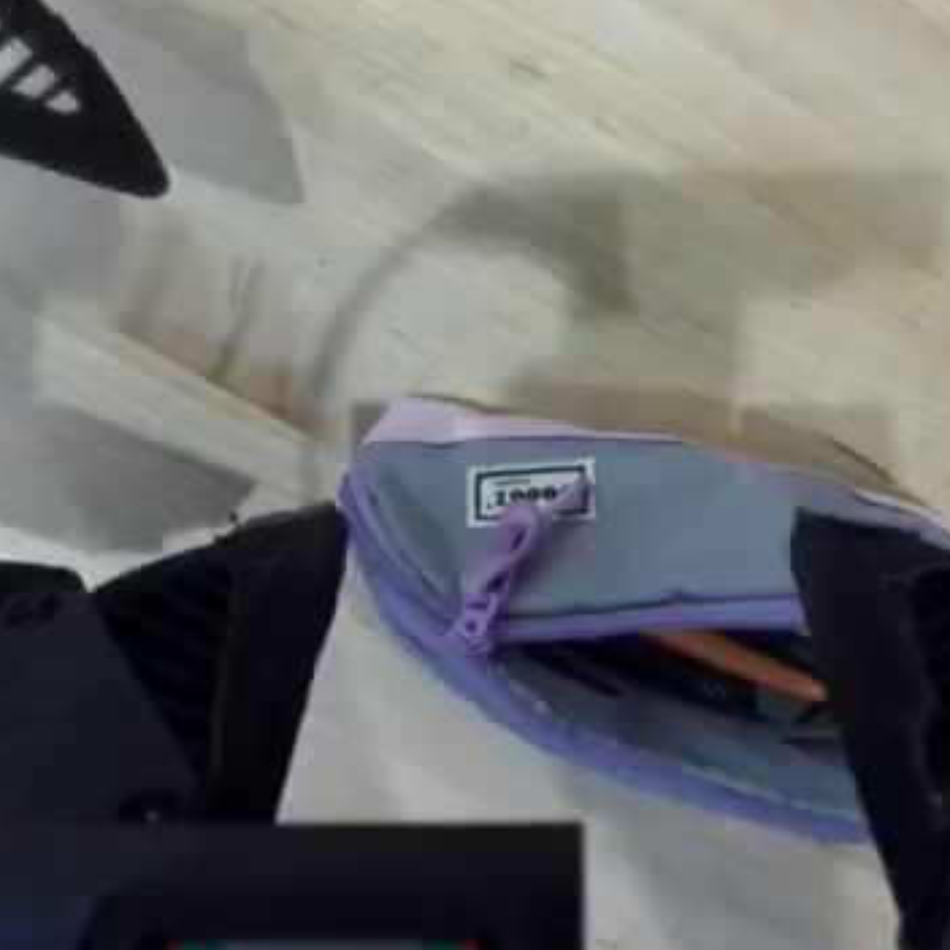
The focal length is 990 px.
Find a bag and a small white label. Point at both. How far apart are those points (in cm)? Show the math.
Bag: at (572, 556), depth ≈ 28.4 cm
Small white label: at (507, 483), depth ≈ 30.3 cm
Offset across the image ≈ 2.8 cm
Depth offset = 30.3 − 28.4 = 1.9 cm
Distance = √(offset across the image² + depth offset²) = √(2.8² + 1.9²) = 3.4 cm
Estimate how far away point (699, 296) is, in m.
0.343
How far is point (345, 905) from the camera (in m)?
0.088
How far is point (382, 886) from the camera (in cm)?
8.9
